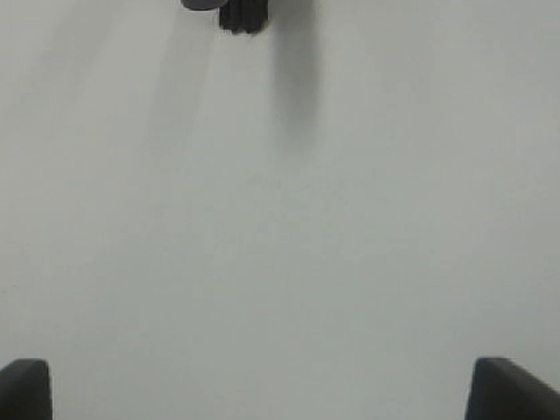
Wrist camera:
Tell me the distance between the spot at pixel [439, 364] and the spot at pixel [354, 59]. Answer in cm. Leave out the unit.
=> 22.8
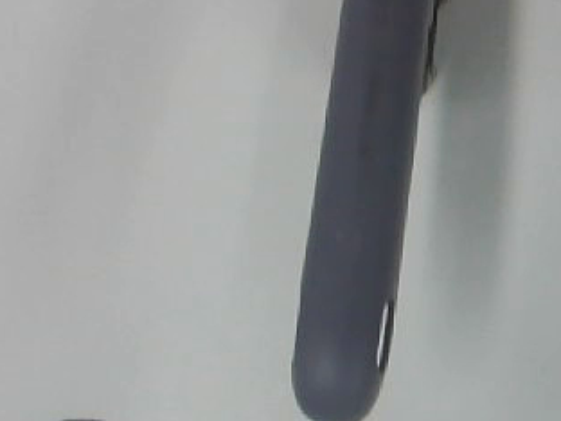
Tell me the distance between the spot at pixel [488, 98] and the spot at pixel [455, 134]. Answer in cm. Leave out the unit.
=> 2.1
